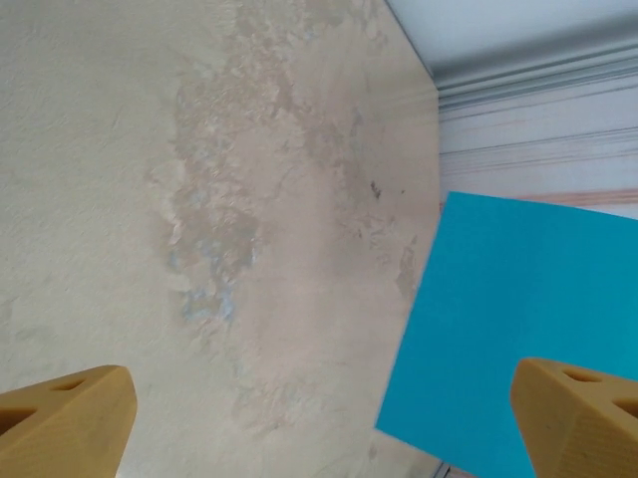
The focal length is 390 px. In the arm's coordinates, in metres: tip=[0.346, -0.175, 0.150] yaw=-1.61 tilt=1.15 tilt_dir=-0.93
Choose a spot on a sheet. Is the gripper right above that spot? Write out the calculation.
Sheet: at (518, 330)
Spot straight below the gripper: (39, 341)
Error right in the picture ≈ 0.208 m
Error up in the picture ≈ -0.001 m
Picture right, in the arm's axes = (cos(yaw), sin(yaw)) = (cos(-1.61), sin(-1.61)) = (-0.039, -0.999)
Picture up, in the arm's axes = (-sin(yaw), cos(yaw)) = (0.999, -0.039)
Move = error right · picture right + error up · picture up = 0.208 · (-0.039, -0.999) + (-0.001) · (0.999, -0.039) = (-0.009, -0.208) m
Target = tip + move = (0.346, -0.175) + (-0.009, -0.208) = (0.337, -0.383) m
Distance to move = √((-0.009)² + (-0.208)²) = 0.208 m
Lined up (within 0.02 m)? 0.208 ≥ 0.02, so no
